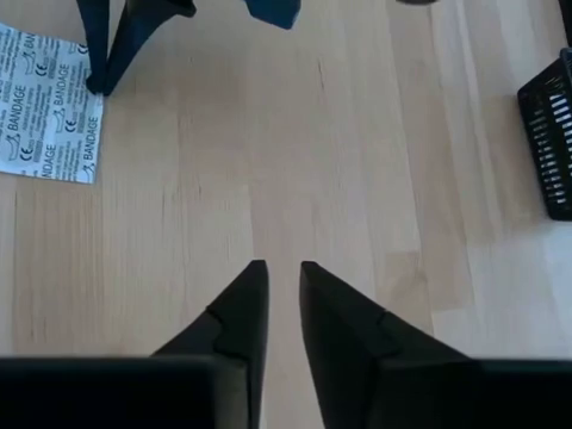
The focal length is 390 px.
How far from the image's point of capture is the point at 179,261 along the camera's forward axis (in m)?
0.228

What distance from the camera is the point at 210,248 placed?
0.238m

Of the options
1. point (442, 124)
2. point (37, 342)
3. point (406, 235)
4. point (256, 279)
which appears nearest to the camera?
point (256, 279)

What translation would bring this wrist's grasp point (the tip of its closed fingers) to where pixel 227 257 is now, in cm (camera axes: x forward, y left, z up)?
(13.1, 3.8, -0.9)

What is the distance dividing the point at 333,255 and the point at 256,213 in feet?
0.203

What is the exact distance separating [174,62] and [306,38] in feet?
0.351

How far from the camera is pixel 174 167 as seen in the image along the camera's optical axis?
0.778ft

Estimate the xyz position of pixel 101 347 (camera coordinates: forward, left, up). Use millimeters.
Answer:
(203, 101, -73)

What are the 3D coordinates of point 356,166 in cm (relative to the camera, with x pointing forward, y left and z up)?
(29.5, -5.2, 3.6)

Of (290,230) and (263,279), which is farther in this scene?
(290,230)

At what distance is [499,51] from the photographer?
1.277 ft

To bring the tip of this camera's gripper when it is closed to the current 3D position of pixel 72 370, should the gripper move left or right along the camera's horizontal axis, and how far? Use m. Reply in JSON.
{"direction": "left", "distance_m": 0.019}

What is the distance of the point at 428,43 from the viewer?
1.152 feet

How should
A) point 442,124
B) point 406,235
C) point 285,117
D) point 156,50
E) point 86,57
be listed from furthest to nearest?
point 442,124 → point 406,235 → point 285,117 → point 156,50 → point 86,57

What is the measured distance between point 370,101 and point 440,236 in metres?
0.120

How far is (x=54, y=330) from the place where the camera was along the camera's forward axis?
194 millimetres

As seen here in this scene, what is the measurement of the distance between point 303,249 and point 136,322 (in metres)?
0.115

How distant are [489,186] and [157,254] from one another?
0.932ft

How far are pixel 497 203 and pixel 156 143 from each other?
28.8cm

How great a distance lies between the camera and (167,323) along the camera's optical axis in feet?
0.719

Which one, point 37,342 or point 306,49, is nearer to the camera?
point 37,342

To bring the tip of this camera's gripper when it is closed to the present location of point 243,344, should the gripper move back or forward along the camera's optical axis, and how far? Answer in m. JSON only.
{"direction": "back", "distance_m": 0.048}

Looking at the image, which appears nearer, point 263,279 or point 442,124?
point 263,279

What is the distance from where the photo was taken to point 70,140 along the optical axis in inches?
8.41

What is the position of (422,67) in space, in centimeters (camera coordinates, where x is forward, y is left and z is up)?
(34.3, -11.7, 12.7)

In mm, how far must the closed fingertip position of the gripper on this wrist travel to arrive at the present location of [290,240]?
152

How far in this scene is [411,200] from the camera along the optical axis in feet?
1.021
